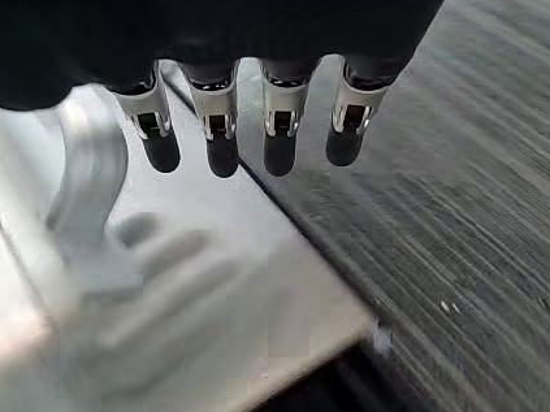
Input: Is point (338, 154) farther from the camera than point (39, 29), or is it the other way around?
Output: Point (338, 154).
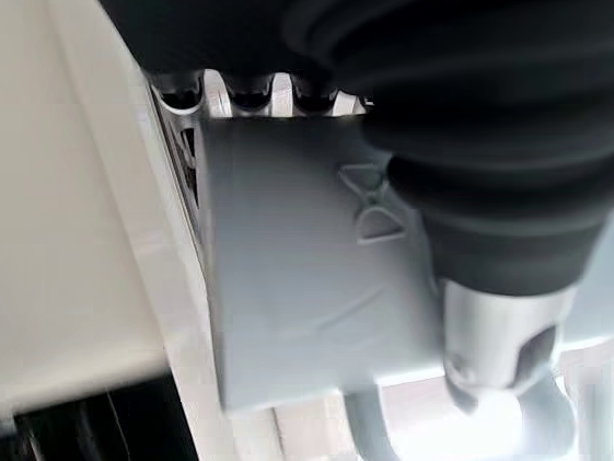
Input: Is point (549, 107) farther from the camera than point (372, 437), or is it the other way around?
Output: Point (372, 437).
